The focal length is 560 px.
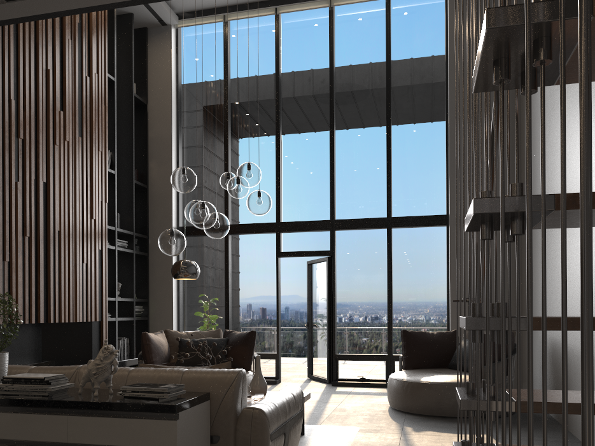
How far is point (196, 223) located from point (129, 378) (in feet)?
6.32

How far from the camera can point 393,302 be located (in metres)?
8.31

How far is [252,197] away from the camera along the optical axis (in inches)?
204

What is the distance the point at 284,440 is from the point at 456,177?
5.95ft

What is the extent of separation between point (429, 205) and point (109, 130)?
483 cm

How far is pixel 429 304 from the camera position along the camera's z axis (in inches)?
323

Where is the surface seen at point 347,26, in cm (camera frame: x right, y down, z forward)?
(77, -297, 913)

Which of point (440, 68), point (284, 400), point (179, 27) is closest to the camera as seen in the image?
point (284, 400)

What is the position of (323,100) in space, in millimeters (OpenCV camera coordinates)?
(401, -1871, 9042)

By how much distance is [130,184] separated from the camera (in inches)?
345

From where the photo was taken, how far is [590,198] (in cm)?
60

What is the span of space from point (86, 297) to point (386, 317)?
14.0ft

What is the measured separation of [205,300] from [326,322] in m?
2.00

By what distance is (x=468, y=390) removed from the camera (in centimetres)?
153

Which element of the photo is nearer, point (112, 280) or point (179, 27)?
point (112, 280)

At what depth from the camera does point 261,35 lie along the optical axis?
9.44 m

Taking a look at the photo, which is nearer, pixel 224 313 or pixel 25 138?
pixel 25 138

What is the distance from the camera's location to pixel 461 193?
26.5ft

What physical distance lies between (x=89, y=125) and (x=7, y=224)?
82.6 inches

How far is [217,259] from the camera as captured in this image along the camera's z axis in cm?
906

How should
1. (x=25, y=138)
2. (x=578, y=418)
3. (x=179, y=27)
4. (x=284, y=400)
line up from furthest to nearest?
(x=179, y=27)
(x=25, y=138)
(x=578, y=418)
(x=284, y=400)

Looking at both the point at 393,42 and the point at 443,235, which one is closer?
the point at 443,235

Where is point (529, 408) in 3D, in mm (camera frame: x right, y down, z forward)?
(272, 216, 633)
